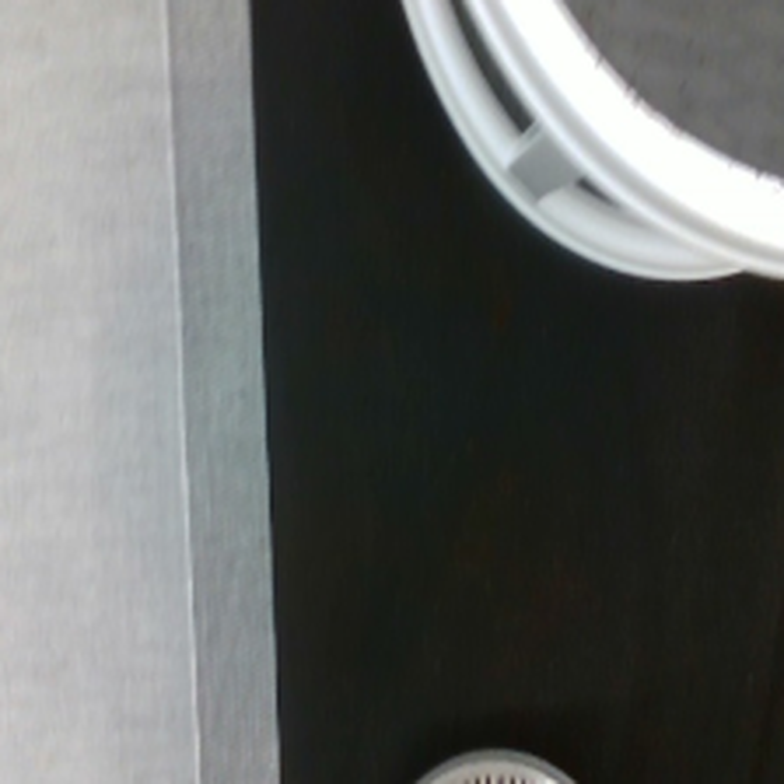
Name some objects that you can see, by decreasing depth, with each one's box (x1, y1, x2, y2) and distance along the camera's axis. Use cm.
light gray cloth: [0, 0, 276, 784]; 45.1 cm
white round plastic basket: [402, 0, 784, 280]; 27.6 cm
light gray cloth: [567, 0, 784, 175]; 27.0 cm

